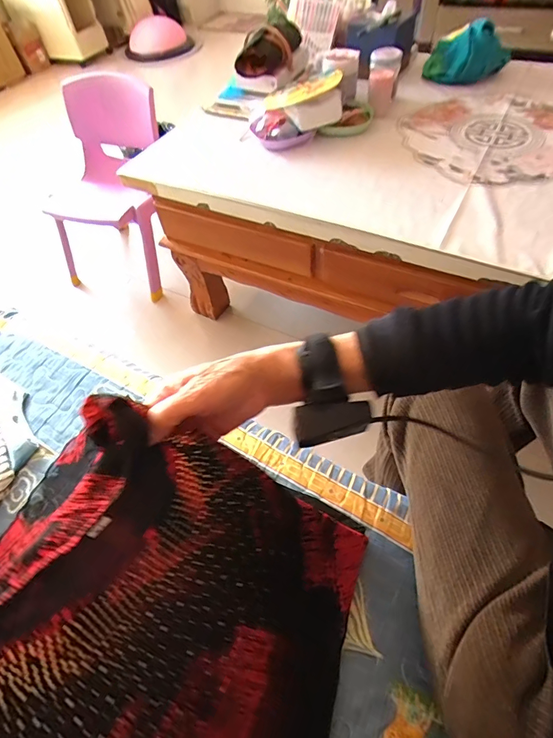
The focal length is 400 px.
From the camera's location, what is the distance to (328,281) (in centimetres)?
81.2

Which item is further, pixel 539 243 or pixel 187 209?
pixel 187 209

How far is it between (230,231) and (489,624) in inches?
30.30

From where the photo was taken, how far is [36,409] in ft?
1.84

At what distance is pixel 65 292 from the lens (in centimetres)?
127.8

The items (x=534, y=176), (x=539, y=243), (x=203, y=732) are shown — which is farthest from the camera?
(x=534, y=176)

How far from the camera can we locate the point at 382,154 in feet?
2.63

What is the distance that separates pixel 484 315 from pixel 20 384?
0.62 metres

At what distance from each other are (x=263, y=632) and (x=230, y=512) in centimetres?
9.8

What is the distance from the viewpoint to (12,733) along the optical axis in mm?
219

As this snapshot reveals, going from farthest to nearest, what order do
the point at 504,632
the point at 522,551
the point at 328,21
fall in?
the point at 328,21
the point at 522,551
the point at 504,632

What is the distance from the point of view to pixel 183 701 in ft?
0.90

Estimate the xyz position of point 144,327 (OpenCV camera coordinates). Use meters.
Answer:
(-0.418, -0.130, 1.249)

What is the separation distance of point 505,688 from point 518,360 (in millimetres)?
246

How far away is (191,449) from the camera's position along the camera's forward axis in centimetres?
31.6

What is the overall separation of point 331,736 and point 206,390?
332 millimetres

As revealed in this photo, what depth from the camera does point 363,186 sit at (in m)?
0.75

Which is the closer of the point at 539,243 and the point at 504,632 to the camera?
the point at 504,632

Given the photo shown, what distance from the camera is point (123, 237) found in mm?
1484

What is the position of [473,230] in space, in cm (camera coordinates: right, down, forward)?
(30.5, -21.5, 61.2)

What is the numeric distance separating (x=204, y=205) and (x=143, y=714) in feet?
2.51

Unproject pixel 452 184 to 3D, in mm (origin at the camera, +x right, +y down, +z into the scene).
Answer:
(326, -341, 730)

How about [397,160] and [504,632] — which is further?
[397,160]
